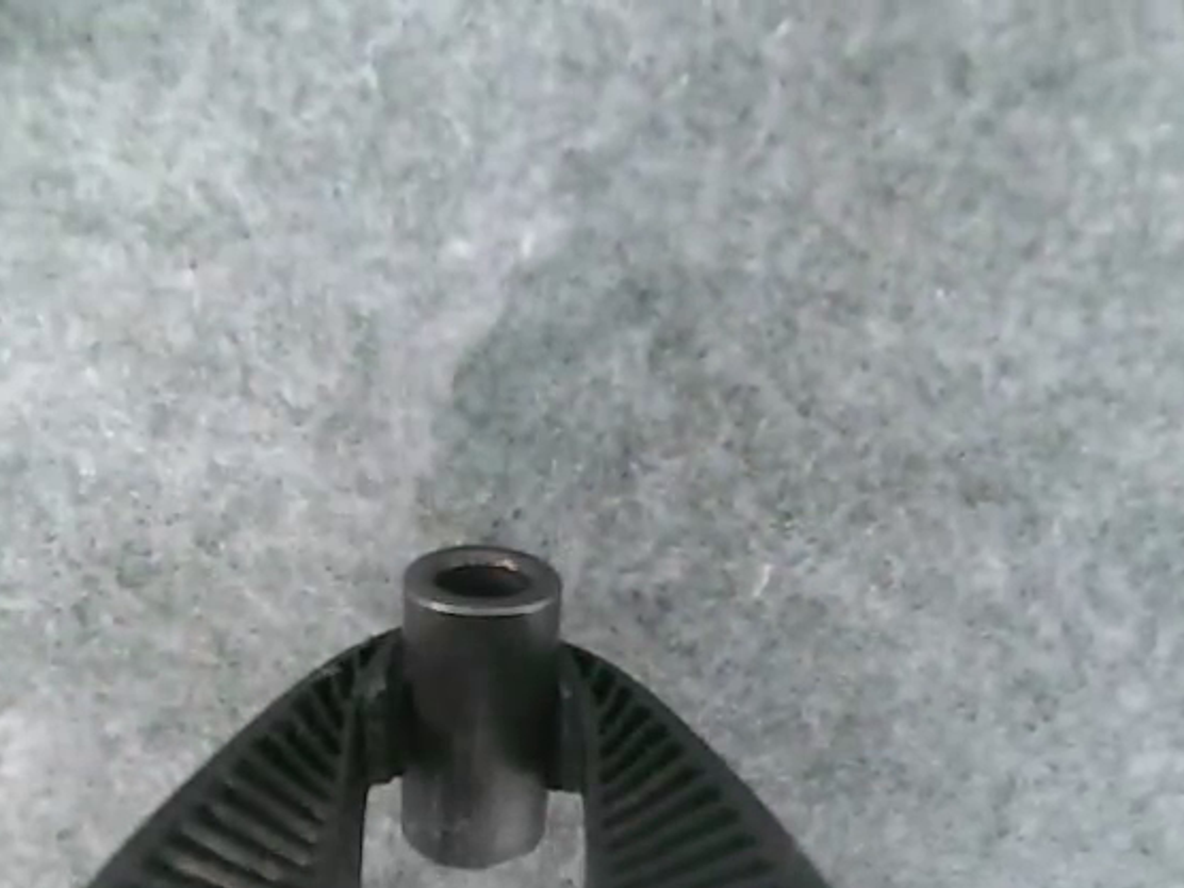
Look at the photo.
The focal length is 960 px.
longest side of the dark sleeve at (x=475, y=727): 3.9cm.
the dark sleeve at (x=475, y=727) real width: 1.9cm.
